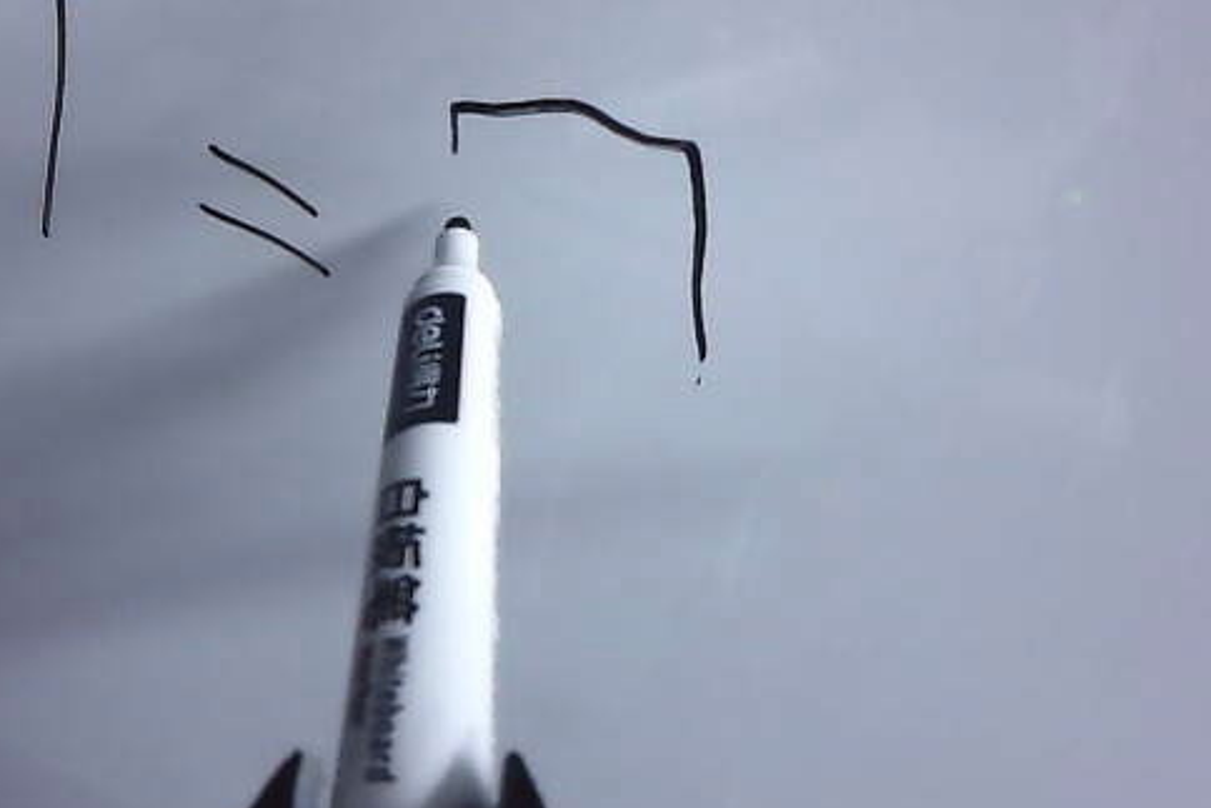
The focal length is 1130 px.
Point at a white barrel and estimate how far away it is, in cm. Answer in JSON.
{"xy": [414, 776], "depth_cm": 10.0}
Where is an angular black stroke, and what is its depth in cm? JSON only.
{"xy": [604, 118], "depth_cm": 19.1}
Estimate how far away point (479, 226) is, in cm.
21.0
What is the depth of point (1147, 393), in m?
0.180
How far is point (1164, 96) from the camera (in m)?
0.159
